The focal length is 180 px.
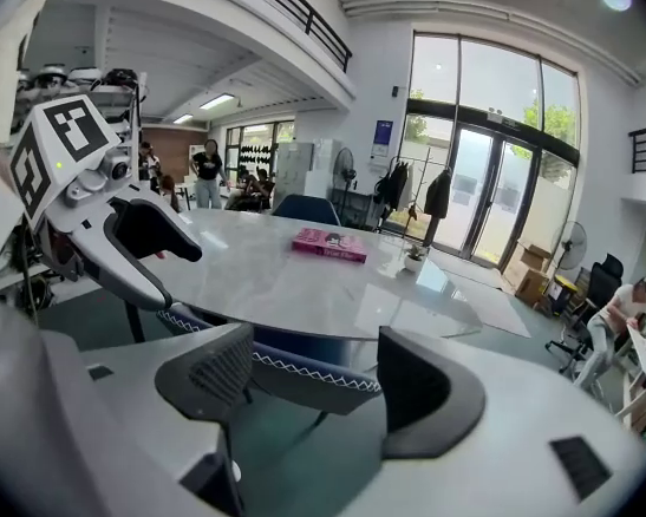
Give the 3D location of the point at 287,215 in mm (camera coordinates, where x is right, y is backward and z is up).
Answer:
(-216, -1050, 261)

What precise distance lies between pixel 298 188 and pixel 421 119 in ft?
9.247

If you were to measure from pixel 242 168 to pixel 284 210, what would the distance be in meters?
5.313

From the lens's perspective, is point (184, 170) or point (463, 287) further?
point (184, 170)

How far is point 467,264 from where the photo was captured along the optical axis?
8.924 feet

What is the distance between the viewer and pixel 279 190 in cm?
388.9

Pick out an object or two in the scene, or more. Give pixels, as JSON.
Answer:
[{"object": "backrest", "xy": [284, 365]}]

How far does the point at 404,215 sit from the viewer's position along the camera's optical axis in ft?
10.810

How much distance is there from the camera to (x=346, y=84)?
230.4cm

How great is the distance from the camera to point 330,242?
0.617m

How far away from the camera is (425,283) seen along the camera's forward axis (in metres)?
0.523

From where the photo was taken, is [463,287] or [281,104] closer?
[463,287]

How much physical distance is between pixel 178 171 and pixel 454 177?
7.517m

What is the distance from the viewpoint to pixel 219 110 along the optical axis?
11.801 feet

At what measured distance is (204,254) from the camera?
0.464 meters

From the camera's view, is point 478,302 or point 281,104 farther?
point 281,104

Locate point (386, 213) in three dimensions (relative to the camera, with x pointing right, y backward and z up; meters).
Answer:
(1.187, -3.144, 0.828)

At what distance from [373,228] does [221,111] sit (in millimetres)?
5335
